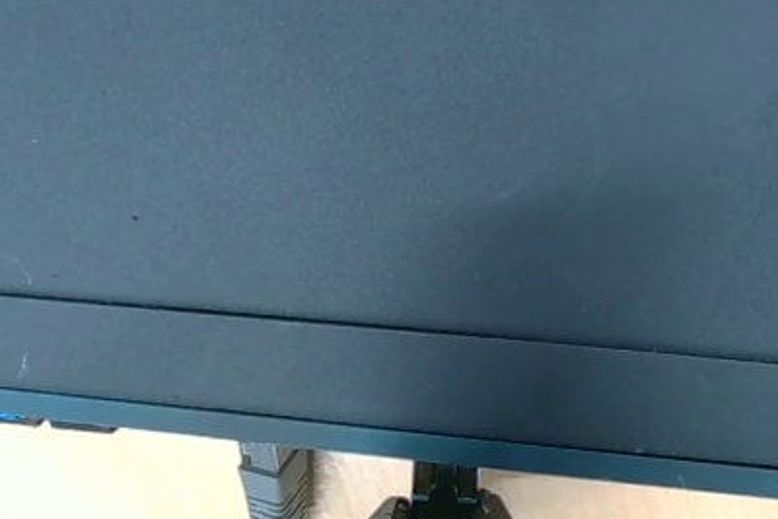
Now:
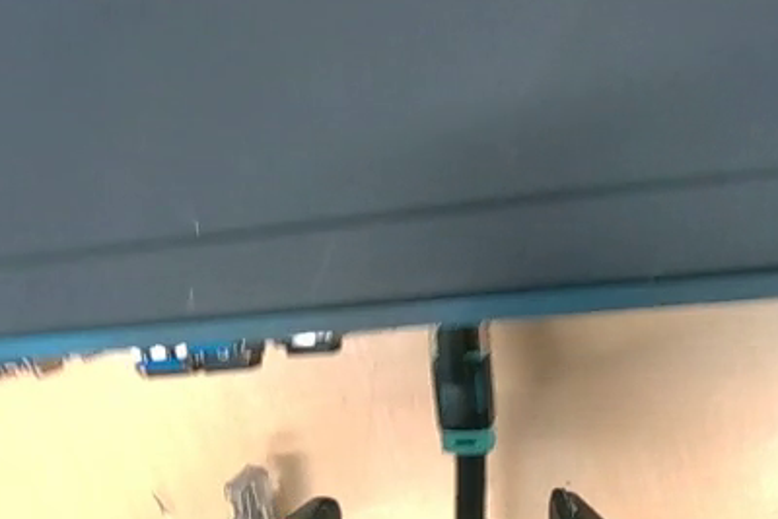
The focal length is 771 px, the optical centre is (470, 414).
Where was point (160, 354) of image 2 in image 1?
moved
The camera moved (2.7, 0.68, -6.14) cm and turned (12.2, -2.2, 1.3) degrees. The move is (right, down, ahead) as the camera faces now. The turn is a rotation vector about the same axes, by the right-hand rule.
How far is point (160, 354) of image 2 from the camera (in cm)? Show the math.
Match in image 1: it moved, so can't triangulate
Estimated depth ≈ 16.4 cm
